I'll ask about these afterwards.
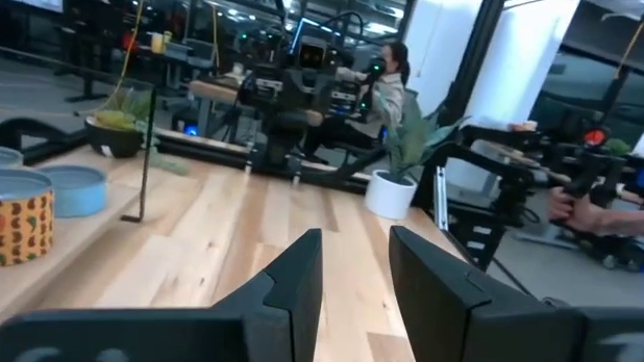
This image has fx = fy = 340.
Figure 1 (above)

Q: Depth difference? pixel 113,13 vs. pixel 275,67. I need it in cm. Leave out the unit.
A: 296.3
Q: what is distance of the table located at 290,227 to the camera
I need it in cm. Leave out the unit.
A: 55.1
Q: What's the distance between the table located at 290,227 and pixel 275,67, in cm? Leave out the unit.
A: 27.3
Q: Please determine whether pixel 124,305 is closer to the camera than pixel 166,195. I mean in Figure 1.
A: yes
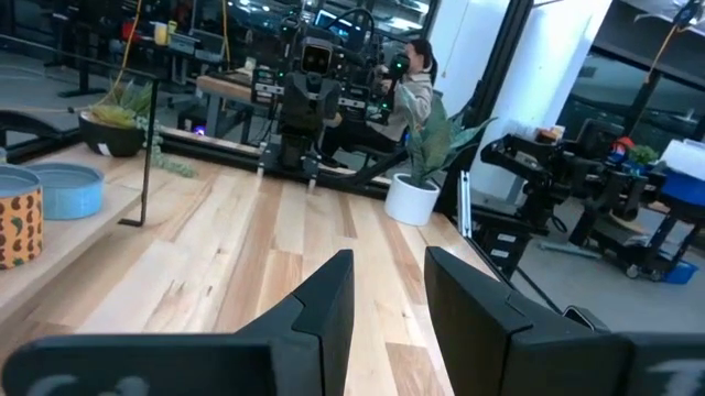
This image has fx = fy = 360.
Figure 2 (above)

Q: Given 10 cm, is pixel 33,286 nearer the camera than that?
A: no
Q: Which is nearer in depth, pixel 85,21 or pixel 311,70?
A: pixel 311,70
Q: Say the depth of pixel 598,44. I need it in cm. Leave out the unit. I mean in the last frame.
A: 327.3
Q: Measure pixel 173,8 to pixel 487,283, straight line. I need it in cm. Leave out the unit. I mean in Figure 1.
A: 426.7
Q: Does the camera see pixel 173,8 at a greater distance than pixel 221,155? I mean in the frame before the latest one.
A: yes
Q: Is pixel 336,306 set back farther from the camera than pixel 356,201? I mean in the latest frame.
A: no
